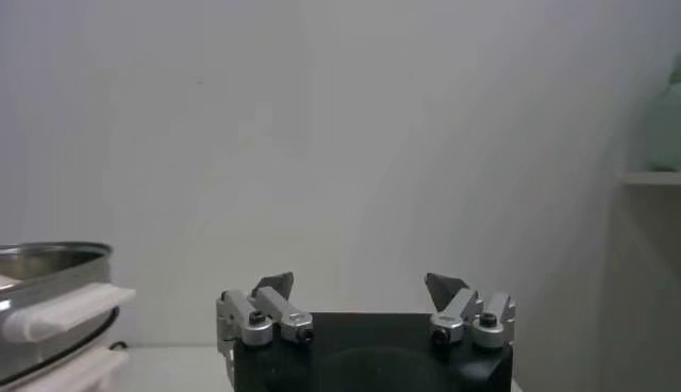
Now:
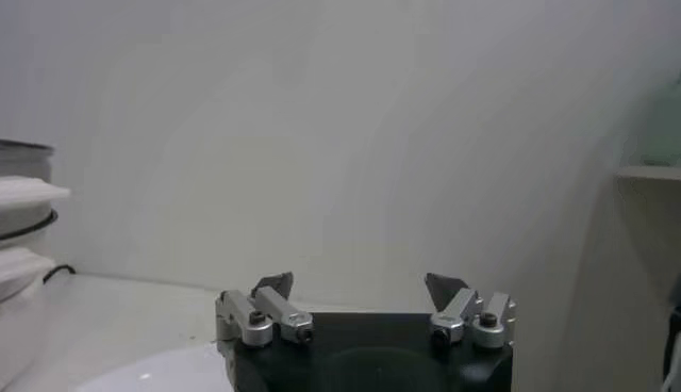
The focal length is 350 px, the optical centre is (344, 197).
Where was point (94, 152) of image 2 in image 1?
[132, 232]
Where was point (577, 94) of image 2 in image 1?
[572, 113]
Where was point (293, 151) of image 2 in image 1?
[313, 205]
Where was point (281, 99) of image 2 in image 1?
[296, 159]
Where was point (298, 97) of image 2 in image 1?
[311, 155]
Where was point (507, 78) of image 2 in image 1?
[503, 109]
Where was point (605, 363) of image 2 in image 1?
[650, 367]
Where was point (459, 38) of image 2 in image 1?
[452, 80]
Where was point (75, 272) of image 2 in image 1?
[127, 346]
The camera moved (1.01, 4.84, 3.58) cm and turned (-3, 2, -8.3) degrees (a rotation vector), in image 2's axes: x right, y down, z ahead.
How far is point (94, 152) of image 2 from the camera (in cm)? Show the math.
Same point in image 1: (132, 232)
Lens distortion: small
Without the rotation = (132, 232) rotated by (3, -2, 8.3) degrees = (114, 182)
Disparity in y = 182 − 152 = 30 px
Pixels from centre = 182 − 197 = -15 px
Depth = (focal length × move down − pixels from centre × move ahead) ÷ disparity = (350 × 4.84 − (-15) × 3.58) ÷ 30 = (1694 − (-53.7)) ÷ 30 = 1747.7 ÷ 30 = 58.3 cm
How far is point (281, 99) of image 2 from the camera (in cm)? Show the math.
Same point in image 1: (296, 159)
Lens distortion: small
Without the rotation = (296, 159) rotated by (3, -2, 8.3) degrees = (291, 133)
Disparity in y = 133 − 99 = 34 px
Pixels from centre = 133 − 197 = -64 px
Depth = (focal length × move down − pixels from centre × move ahead) ÷ disparity = (350 × 4.84 − (-64) × 3.58) ÷ 34 = (1694 − (-229.12)) ÷ 34 = 1923.12 ÷ 34 = 56.6 cm
